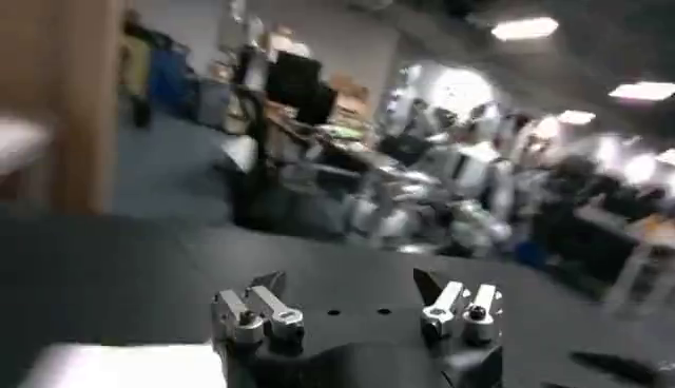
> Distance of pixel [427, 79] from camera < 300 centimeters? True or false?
false
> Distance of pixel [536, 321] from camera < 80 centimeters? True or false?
true
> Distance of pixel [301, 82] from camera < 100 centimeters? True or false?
false
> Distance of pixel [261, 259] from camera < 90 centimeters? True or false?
true
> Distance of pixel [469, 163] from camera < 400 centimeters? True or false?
true
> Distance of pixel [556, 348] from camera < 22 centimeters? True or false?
false
